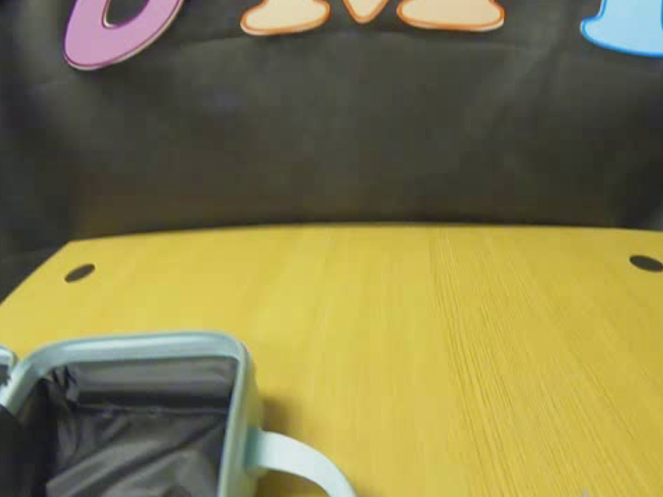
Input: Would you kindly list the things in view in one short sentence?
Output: There is an open light blue case with a handle on a wooden table, with a dark backdrop and parts of colourful letters behind it.
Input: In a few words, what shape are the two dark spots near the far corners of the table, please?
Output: Small and oval
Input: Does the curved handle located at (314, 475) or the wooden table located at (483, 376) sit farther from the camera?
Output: the wooden table
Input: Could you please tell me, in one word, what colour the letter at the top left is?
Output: Purple
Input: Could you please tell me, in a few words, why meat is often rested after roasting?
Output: To keep it juicy
